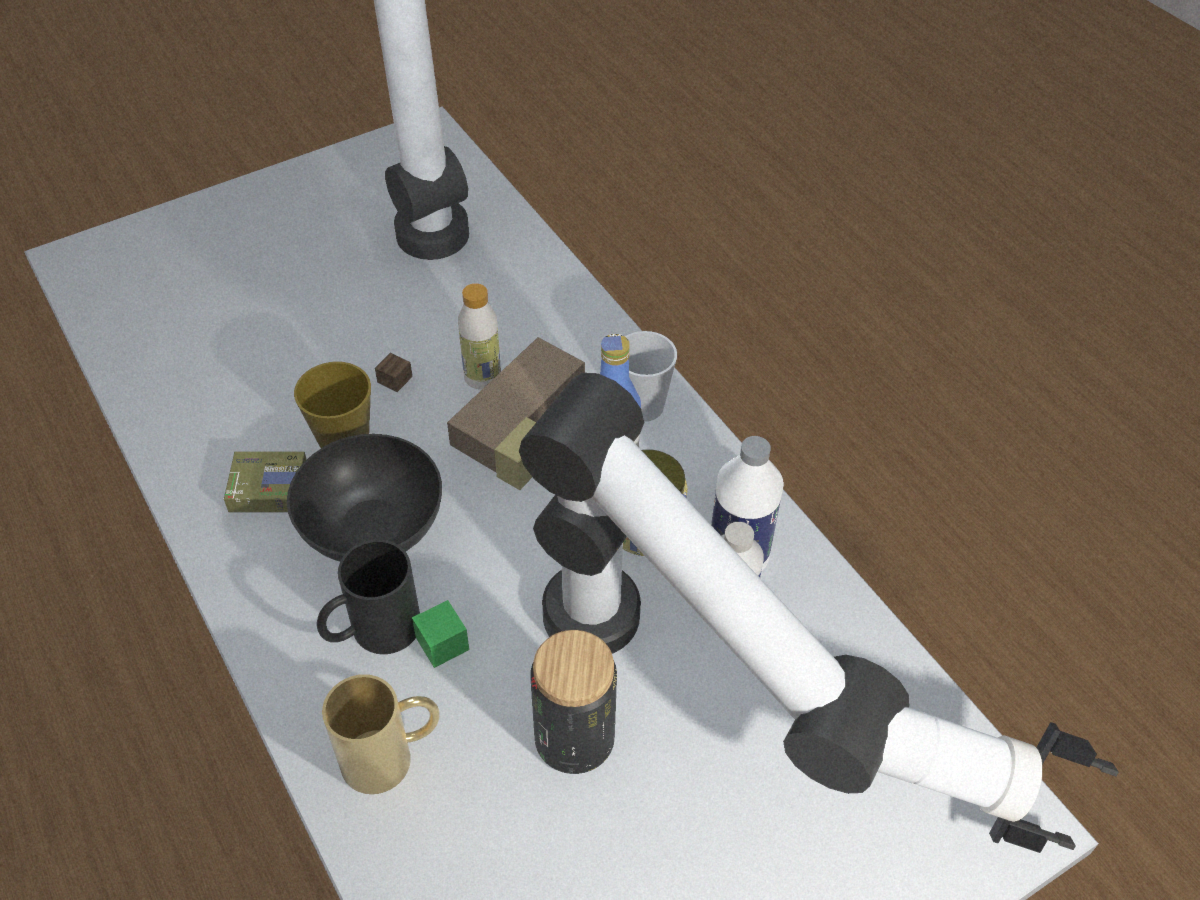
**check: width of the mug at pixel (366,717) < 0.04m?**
no

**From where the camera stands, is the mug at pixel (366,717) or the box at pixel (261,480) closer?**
the mug

